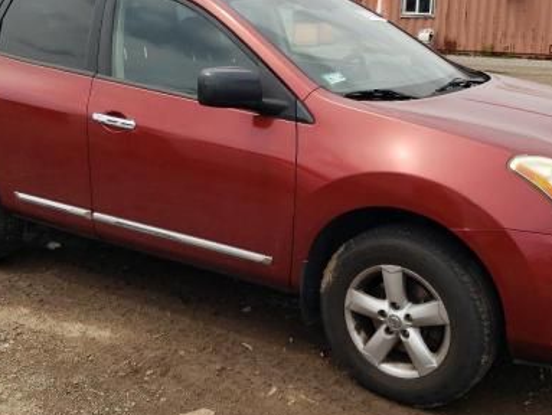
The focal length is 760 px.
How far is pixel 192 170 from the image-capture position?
10.9 ft

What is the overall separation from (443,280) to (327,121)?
770 millimetres

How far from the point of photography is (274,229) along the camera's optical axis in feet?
10.5

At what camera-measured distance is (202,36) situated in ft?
11.3

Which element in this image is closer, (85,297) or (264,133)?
(264,133)

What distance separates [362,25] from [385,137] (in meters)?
1.27

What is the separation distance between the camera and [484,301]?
2747mm

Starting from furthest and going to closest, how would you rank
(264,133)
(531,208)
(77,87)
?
(77,87) > (264,133) > (531,208)

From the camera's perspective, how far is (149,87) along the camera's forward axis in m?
3.53

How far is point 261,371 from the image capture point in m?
3.36

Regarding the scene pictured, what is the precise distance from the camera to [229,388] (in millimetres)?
3217

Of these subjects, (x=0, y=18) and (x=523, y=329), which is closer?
(x=523, y=329)

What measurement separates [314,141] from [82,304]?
1.75m

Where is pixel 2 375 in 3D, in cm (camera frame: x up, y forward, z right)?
(-72, 334, -117)

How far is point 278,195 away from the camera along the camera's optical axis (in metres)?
3.12

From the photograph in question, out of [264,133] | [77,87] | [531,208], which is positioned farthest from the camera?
[77,87]

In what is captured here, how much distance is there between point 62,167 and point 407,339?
196 cm

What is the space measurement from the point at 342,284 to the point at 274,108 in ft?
2.52

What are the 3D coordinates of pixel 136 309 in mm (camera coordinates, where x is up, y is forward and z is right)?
(-527, 3999, -725)

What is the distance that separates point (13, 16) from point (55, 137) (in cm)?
89

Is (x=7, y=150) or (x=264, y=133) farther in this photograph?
(x=7, y=150)

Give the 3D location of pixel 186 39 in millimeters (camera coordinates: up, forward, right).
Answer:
(777, 3504, -413)

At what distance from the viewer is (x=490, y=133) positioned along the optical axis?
2835 mm
